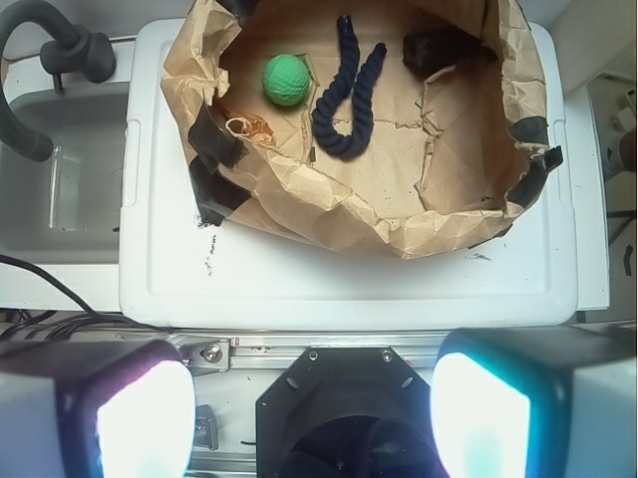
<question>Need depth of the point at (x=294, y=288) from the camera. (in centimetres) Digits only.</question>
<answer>28.2</answer>
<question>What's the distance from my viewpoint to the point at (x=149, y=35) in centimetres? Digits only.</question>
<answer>30.4</answer>
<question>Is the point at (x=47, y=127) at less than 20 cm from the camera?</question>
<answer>no</answer>
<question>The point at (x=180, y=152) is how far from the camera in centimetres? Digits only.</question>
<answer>29.5</answer>
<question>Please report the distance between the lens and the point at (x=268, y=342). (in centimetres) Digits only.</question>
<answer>27.8</answer>
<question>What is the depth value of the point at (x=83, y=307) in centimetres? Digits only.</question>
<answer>28.8</answer>
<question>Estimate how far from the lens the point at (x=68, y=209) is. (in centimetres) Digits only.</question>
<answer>30.7</answer>
